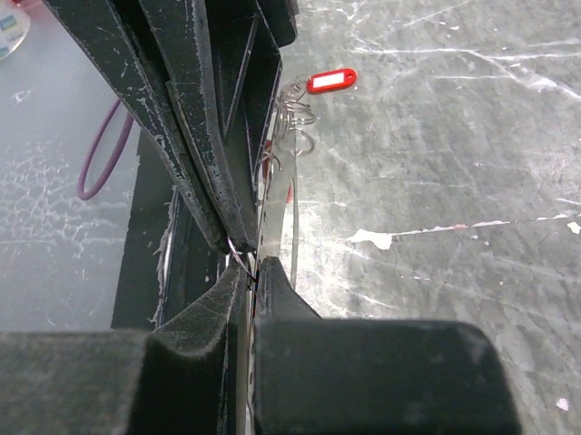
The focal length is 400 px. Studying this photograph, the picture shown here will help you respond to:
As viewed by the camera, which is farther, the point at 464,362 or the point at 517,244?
the point at 517,244

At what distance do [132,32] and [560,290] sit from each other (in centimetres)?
28.2

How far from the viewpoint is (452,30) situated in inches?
14.24

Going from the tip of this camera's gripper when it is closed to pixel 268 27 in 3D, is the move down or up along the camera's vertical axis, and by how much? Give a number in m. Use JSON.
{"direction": "up", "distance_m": 0.086}

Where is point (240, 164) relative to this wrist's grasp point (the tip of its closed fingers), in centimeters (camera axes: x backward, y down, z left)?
(2.0, -3.5, 0.5)

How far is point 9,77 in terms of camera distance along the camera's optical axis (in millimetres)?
607

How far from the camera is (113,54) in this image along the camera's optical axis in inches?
4.03

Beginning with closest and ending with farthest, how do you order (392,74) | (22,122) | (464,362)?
(464,362)
(392,74)
(22,122)

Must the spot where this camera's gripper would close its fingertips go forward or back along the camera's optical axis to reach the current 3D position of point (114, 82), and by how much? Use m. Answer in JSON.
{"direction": "back", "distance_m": 0.043}

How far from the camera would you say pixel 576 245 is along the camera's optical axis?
0.27 meters

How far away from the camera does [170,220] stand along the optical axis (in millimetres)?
378

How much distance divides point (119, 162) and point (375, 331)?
1.496 ft

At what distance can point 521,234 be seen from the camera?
278 mm

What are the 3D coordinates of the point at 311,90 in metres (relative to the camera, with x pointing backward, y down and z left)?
(-0.386, -0.125, -0.020)

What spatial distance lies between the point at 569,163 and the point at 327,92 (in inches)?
8.13

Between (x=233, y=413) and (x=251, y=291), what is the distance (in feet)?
0.13

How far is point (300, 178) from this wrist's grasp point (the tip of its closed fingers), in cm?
21.3

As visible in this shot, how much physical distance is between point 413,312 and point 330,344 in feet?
0.88

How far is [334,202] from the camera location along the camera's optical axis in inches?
13.17

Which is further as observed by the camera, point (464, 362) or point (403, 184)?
point (403, 184)

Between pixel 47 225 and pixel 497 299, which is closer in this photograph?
pixel 497 299

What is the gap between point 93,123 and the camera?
0.48 m

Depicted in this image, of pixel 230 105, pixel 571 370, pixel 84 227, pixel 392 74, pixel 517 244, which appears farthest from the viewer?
pixel 84 227

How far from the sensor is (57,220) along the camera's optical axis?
0.44 meters

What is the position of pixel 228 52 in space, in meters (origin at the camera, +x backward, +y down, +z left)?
(-0.128, -0.055, 0.021)

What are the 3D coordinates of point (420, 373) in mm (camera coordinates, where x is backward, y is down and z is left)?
(-32, 12, -10)

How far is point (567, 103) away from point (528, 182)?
7.2cm
